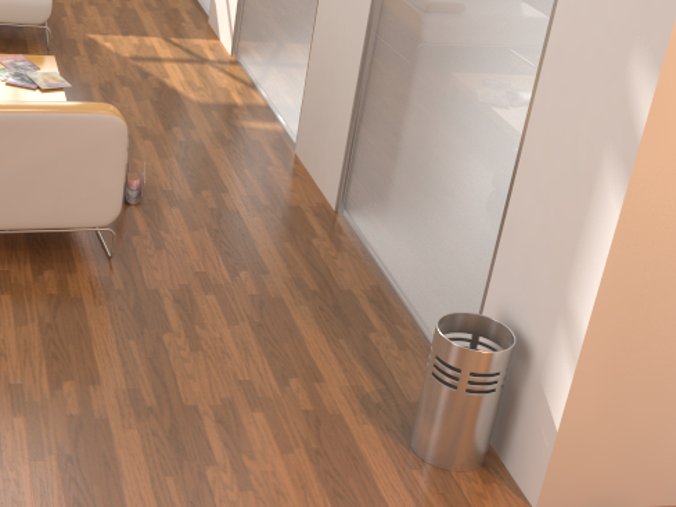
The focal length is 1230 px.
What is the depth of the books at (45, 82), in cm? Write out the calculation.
Edge pixels: (26, 75), (69, 87)
Actual size ≈ 23.5 cm
Size in pixels = √((69 - 26)² + (87 - 75)²) = 45 px
Distance from the camera = focal length × actual size / size in pixels = 1230 × 23.5 / 45 = 642.3 cm
